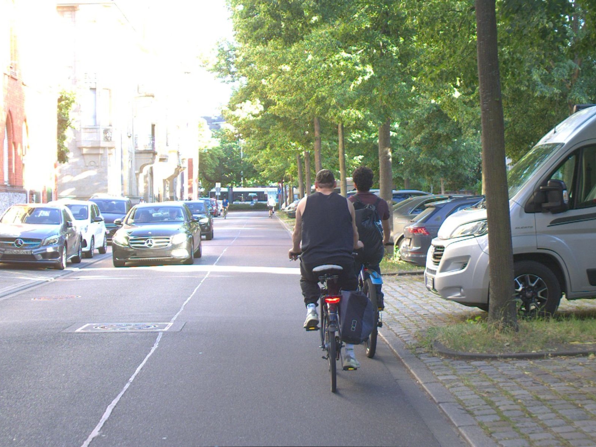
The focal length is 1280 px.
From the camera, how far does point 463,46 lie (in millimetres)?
14070

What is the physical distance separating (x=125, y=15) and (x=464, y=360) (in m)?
59.3

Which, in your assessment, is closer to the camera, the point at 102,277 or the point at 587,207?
the point at 587,207

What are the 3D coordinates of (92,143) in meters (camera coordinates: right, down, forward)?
(-10.92, -4.21, 67.81)

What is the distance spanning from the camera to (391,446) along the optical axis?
7.87 m

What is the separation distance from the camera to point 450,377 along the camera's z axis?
34.7 feet

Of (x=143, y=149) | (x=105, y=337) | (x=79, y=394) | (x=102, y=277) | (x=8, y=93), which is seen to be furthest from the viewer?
(x=143, y=149)

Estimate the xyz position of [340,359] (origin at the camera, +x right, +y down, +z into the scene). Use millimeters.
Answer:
(373, 1189, 11253)

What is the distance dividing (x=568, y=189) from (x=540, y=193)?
1.15ft

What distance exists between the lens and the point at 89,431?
823cm

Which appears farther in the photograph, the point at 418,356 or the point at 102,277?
the point at 102,277

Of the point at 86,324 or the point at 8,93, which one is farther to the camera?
the point at 8,93

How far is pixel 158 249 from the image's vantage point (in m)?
29.2

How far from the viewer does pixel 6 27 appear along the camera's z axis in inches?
1511

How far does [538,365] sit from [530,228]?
3.32 meters

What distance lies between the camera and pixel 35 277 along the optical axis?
2483cm

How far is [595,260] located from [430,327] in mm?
1942

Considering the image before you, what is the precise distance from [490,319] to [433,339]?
1.69 metres

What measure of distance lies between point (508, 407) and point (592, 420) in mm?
809

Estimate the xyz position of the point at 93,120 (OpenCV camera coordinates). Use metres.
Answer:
(-10.86, -5.46, 67.68)

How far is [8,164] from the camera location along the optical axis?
3845 cm

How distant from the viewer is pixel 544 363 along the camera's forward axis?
10972mm

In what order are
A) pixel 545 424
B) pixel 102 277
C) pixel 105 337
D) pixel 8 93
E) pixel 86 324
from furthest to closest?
pixel 8 93 > pixel 102 277 > pixel 86 324 > pixel 105 337 > pixel 545 424
